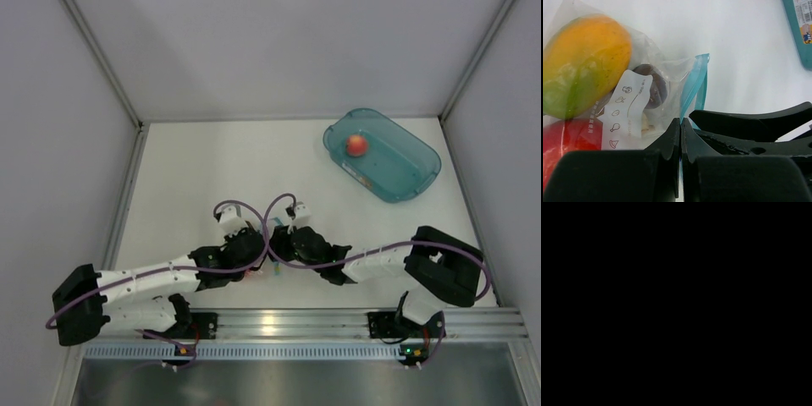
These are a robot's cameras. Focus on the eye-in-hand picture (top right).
Checking: how far is the point at [675, 13] from the point at [621, 107]?
A) 16.5 centimeters B) 10.0 centimeters

A) 16.5 centimeters

How far away from the viewer does the point at [764, 175] sit?
A) 4.5 centimeters B) 3.1 centimeters C) 6.7 centimeters

B) 3.1 centimeters

Who's farther from the camera here, the point at [580, 93] or the point at [675, 13]?
A) the point at [580, 93] B) the point at [675, 13]

B) the point at [675, 13]

